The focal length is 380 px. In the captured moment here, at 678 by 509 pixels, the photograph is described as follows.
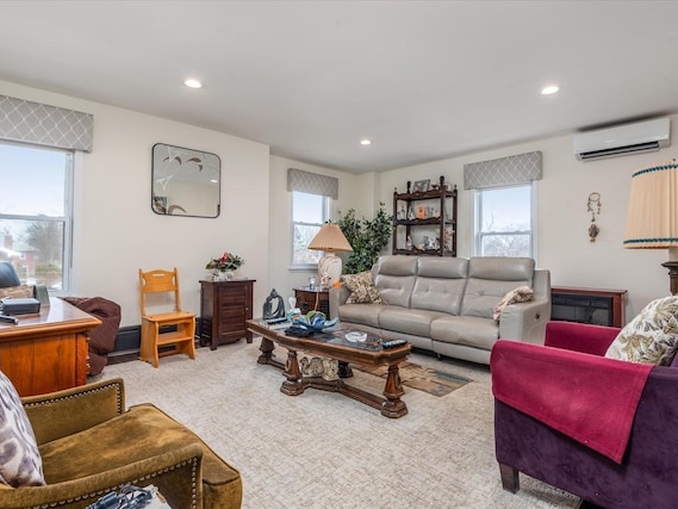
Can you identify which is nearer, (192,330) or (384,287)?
(192,330)

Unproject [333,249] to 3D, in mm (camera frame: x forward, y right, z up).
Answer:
(4765, -78, 60)

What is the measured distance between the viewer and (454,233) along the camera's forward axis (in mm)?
5452

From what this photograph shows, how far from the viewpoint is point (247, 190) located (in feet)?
15.6

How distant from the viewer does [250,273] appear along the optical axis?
479 centimetres

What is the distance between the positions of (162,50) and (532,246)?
446 cm

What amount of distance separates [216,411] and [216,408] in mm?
59

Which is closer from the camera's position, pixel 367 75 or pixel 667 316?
pixel 667 316

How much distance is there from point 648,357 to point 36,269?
4397 millimetres

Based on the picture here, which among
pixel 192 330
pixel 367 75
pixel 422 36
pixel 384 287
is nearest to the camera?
pixel 422 36

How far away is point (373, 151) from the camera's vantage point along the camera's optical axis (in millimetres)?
5232

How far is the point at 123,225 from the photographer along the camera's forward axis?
3.79 m

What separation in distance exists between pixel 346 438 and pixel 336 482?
1.33 ft

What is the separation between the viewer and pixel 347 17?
229 centimetres

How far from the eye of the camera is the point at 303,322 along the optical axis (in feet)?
9.60

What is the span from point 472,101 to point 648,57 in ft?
4.12

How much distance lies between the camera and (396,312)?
13.0 ft

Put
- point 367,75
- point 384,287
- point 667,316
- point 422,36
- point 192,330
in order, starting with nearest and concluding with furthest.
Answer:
point 667,316 → point 422,36 → point 367,75 → point 192,330 → point 384,287

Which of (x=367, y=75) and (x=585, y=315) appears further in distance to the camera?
(x=585, y=315)

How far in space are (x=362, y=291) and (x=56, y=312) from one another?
313 centimetres

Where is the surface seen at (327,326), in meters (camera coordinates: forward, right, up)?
(3.00, -0.10, -0.57)

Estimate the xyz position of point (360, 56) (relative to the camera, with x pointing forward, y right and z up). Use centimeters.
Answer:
(273, 15, 143)

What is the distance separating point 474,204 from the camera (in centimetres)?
529
